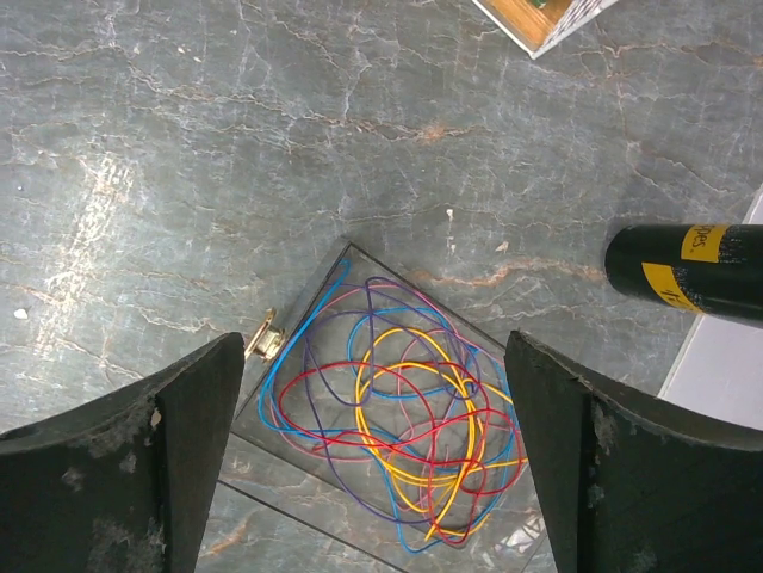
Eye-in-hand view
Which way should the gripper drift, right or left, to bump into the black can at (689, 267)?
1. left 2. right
2. right
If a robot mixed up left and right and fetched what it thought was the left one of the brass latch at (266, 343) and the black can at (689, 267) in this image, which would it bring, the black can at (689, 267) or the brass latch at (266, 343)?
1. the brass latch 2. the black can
2. the black can
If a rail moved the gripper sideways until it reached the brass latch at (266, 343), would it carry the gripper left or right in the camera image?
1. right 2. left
2. left
